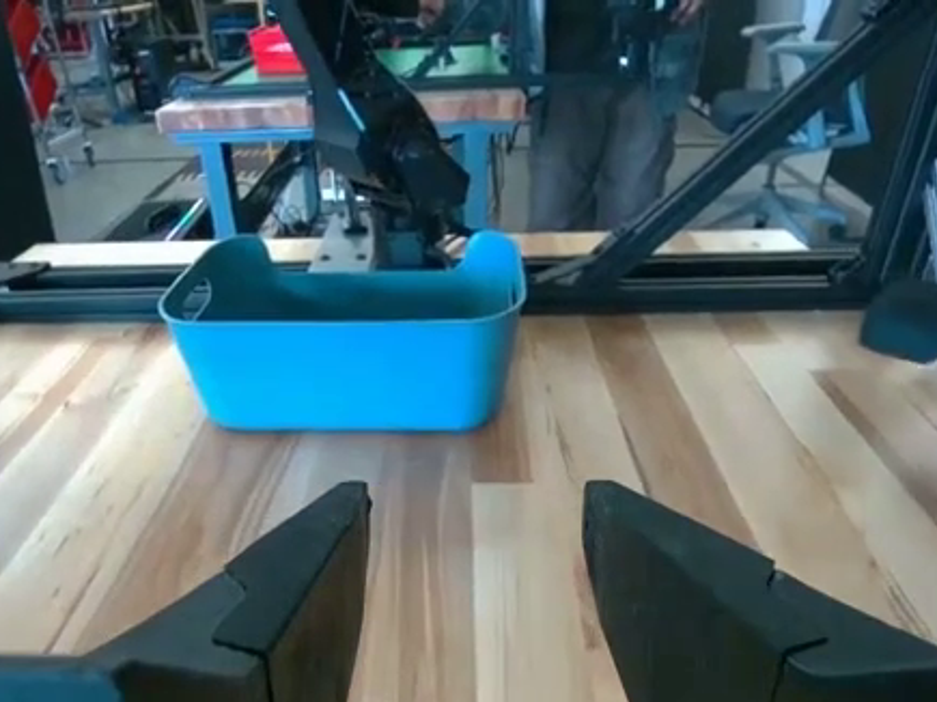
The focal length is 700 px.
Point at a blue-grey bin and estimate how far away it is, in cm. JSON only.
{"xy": [343, 347], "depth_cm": 36.7}
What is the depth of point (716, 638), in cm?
6.9
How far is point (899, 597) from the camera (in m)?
0.293
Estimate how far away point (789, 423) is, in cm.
40.5
